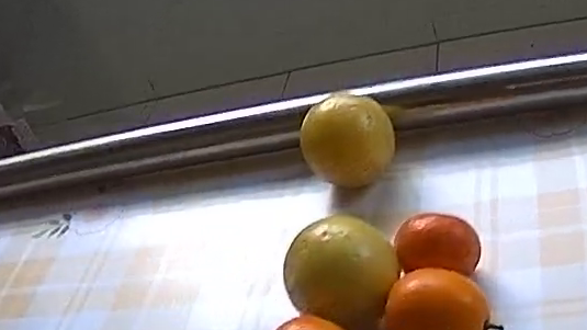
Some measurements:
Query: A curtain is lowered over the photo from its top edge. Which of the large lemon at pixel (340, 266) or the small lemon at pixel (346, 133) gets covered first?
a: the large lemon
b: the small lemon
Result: b
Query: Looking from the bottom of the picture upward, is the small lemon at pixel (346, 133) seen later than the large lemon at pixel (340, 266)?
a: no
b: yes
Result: b
